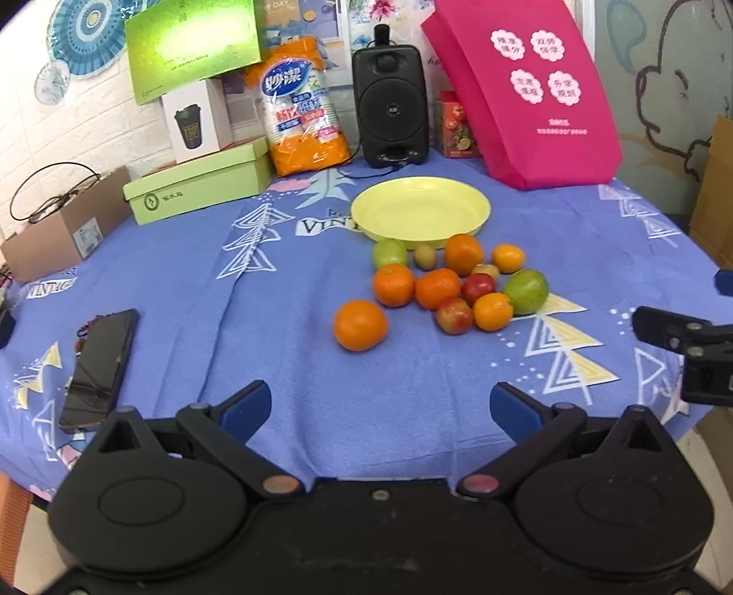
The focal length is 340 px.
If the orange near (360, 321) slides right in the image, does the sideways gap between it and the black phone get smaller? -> no
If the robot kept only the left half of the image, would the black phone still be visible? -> yes
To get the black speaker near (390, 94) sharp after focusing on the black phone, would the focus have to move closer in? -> no
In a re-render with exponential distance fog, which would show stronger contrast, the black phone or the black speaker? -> the black phone
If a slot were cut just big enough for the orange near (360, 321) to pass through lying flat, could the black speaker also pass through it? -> no
